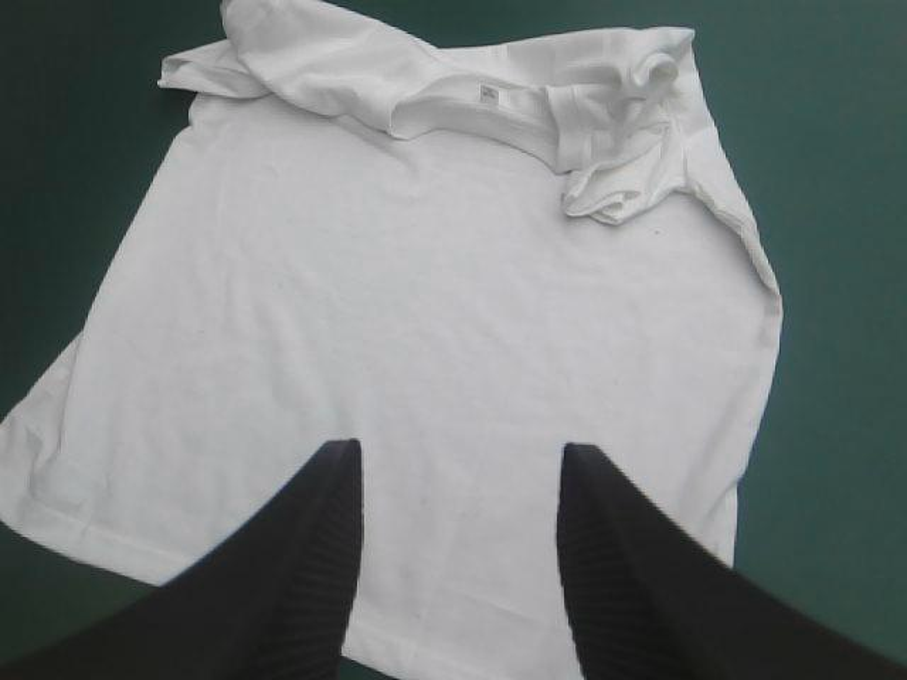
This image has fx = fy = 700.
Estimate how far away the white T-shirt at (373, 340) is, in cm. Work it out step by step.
Physical size ≈ 49.7 cm
Edges: (86, 319), (772, 371)
Size in the image = √((772 − 86)² + (371 − 319)²) = 688 px
Depth = focal length × physical size ÷ size in the image = 700 × 49.7 ÷ 688 = 50.6 cm
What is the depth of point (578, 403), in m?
0.460
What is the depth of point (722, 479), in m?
0.427
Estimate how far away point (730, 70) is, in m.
0.572
